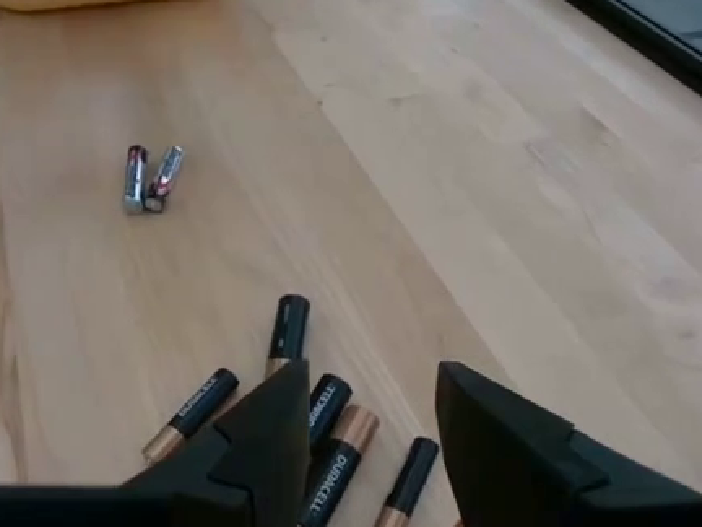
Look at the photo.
Zoomed in at the bottom of this image and scrolling up, which of the dark-and-copper AA battery at (335, 464) or the small battery at (137, 152) comes into view first? Return JSON.
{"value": "the dark-and-copper AA battery"}
Suppose the wrist-camera picture is spun 180 degrees. Of the dark-and-copper AA battery at (335, 464) or the small battery at (137, 152), which ends up closer to the image's top? Return JSON.
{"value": "the dark-and-copper AA battery"}
If a vertical line through the gripper splits the frame and I delete the piece holding the small battery at (137, 152), is it the left or right piece that gets deleted? Return JSON.
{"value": "left"}
Answer true or false: in the wrist camera view, the gripper is to the right of the small battery at (137, 152). Return JSON.
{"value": "true"}
Pulling the black-and-copper battery at (216, 389) toward the side edge of the photo it's closest to: right or left? Return JSON.
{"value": "left"}
